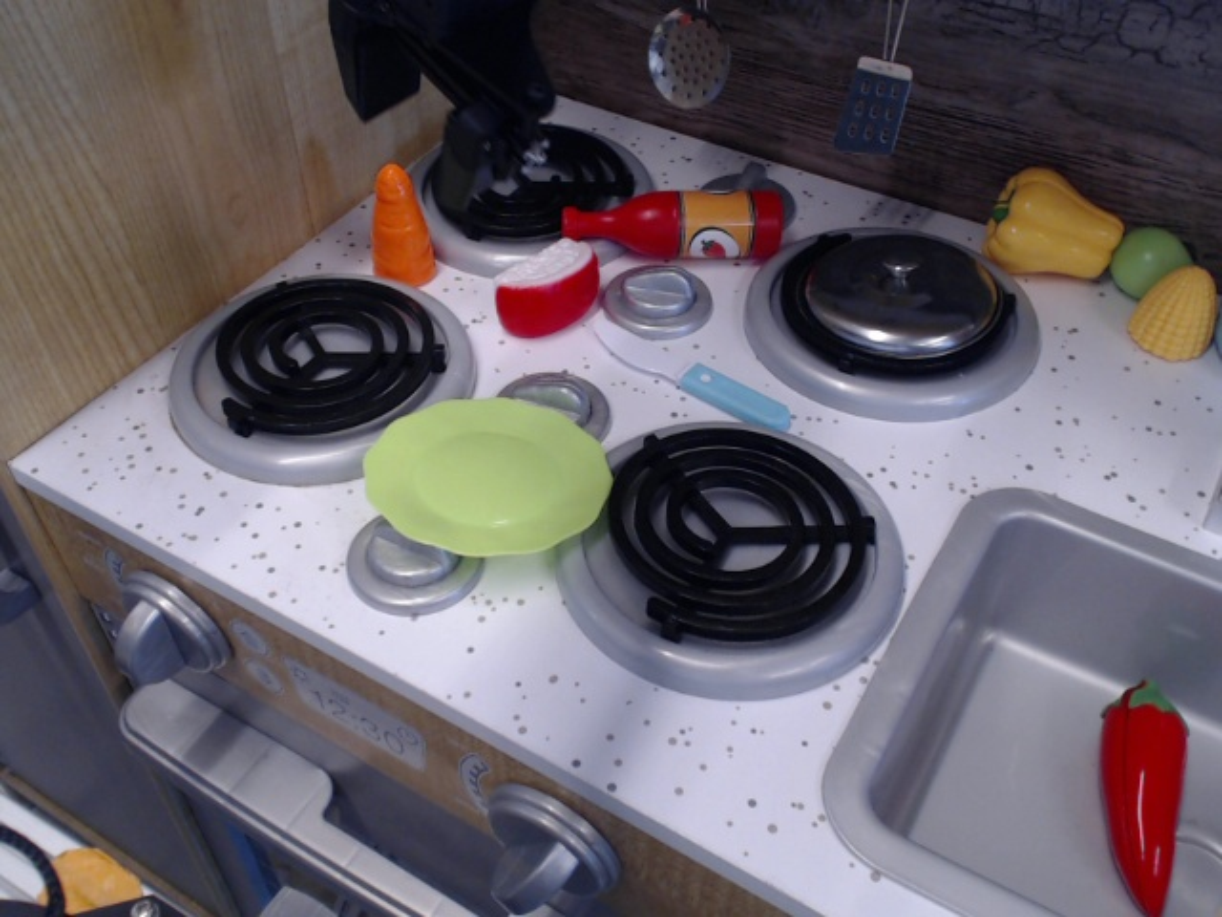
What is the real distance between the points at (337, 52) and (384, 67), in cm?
2.1
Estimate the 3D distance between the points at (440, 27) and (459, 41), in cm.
1.2
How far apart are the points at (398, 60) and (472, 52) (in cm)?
7.2
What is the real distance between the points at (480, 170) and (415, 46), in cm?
4.5
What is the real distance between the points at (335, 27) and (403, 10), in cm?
4.5
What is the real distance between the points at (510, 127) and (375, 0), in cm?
6.4
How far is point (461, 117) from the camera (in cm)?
37.5
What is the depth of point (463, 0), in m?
0.35
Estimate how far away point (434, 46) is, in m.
0.36
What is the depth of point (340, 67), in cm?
41.1
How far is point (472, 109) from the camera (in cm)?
37.7
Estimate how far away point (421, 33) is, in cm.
36.1
